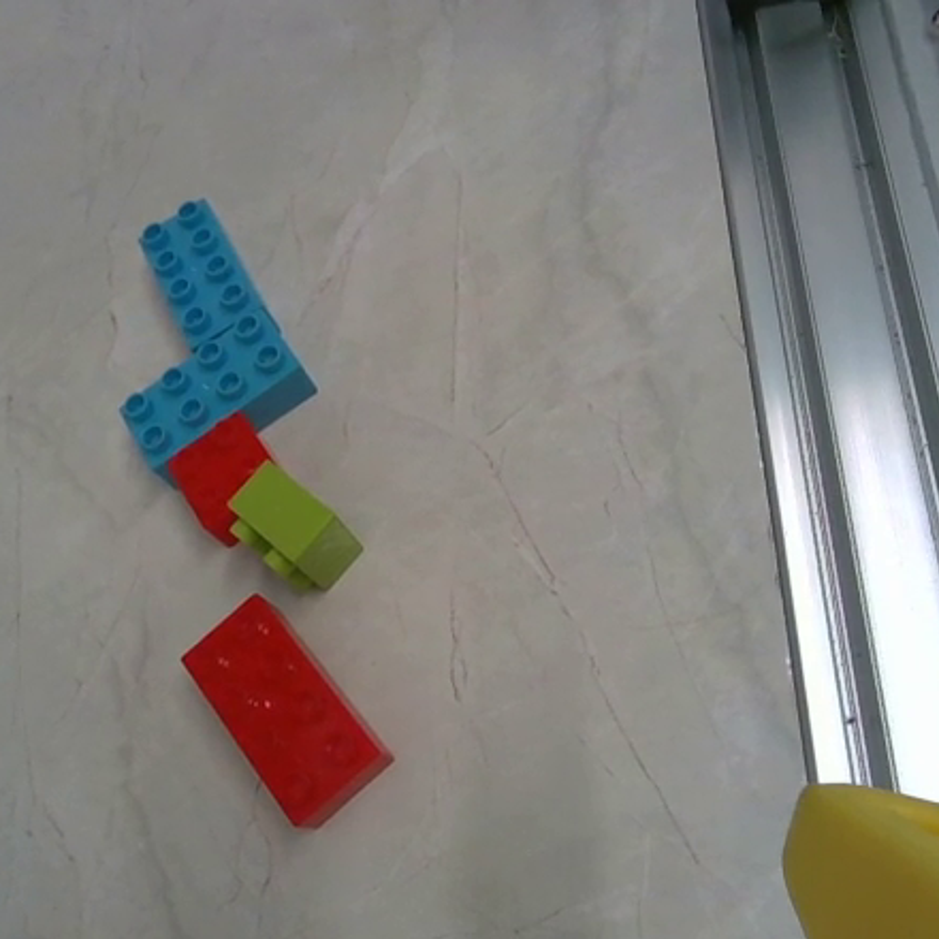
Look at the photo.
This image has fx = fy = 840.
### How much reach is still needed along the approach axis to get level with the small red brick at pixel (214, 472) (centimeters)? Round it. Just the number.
19

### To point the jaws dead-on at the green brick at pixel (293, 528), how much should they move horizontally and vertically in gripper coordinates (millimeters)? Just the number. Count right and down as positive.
-21, 41

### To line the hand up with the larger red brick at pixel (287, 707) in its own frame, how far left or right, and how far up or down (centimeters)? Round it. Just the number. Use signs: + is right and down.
-2, 9

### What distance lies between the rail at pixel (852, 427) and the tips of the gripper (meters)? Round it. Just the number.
0.22

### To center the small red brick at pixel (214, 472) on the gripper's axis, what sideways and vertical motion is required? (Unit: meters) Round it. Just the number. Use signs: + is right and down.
-0.05, 0.04

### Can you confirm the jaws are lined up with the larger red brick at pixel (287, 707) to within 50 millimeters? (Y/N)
N

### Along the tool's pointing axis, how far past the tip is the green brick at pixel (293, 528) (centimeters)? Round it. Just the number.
16

